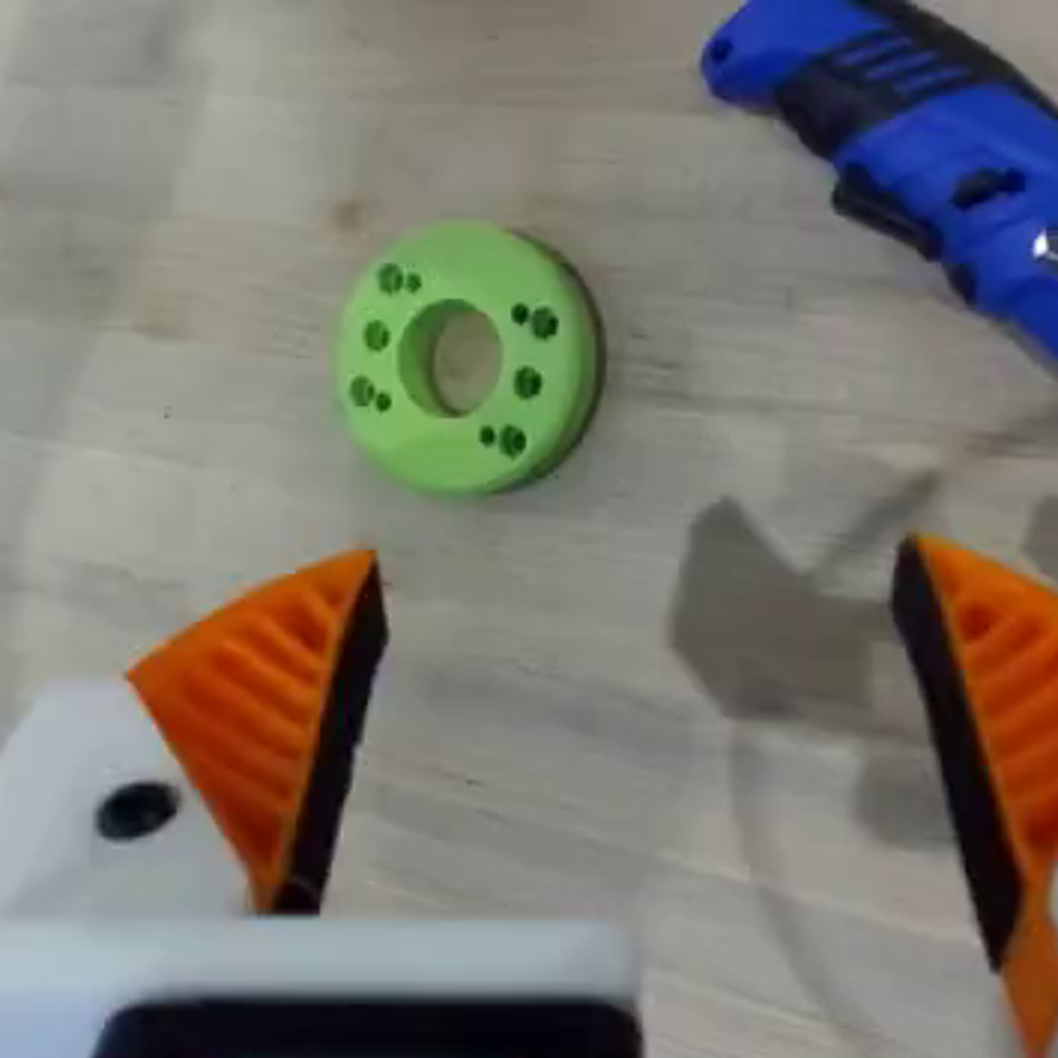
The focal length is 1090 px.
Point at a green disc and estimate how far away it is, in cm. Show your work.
Position in the image: (464, 267)
Endpoints: (469, 222), (469, 494)
Apparent size = 494 - 222 = 272 px
Real size ≈ 8.7 cm
Distance = focal length · real size / apparent size = 1090 · 8.7 / 272 = 34.9 cm
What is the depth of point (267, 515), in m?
0.404
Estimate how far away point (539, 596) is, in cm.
36.9
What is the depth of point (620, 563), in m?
0.358
